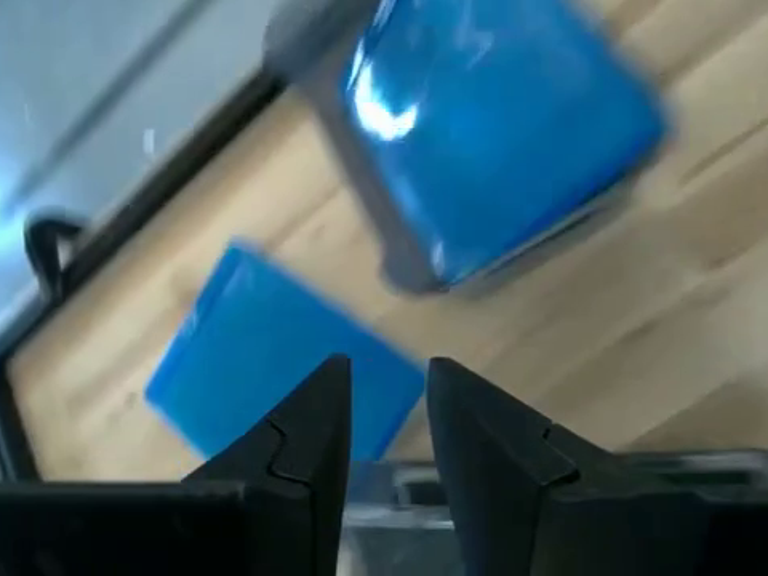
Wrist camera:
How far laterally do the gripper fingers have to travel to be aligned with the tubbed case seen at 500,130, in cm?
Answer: It comes to 5.8 centimetres right.
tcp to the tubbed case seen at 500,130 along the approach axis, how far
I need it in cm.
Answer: That'd be 15.5 centimetres.
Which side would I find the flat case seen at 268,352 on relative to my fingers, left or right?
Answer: The answer is left.
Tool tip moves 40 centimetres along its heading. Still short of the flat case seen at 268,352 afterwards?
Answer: No.
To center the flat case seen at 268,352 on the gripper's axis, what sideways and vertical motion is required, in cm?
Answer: It's 6.8 centimetres left and 10.6 centimetres down.
